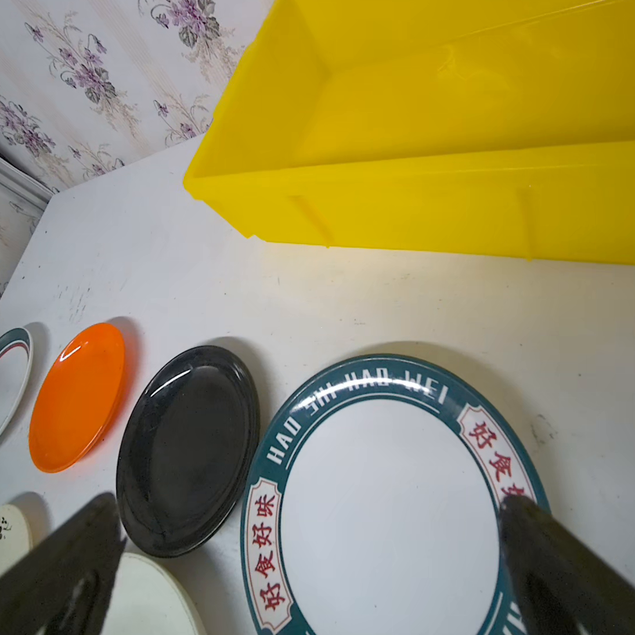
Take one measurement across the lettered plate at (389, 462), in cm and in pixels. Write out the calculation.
Actual size ≈ 17.7 cm
Opposite edges: (244, 499), (545, 499)
Apparent size = 545 − 244 = 301 px
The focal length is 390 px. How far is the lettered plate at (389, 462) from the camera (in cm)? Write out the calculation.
Depth = focal length × actual size ÷ apparent size = 390 × 17.7 ÷ 301 = 22.9 cm
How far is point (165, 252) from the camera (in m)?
0.484
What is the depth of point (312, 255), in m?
0.352
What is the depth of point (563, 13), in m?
0.317
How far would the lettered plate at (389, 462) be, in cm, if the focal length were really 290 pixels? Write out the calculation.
Depth = focal length × actual size ÷ apparent size = 290 × 17.7 ÷ 301 = 17.1 cm
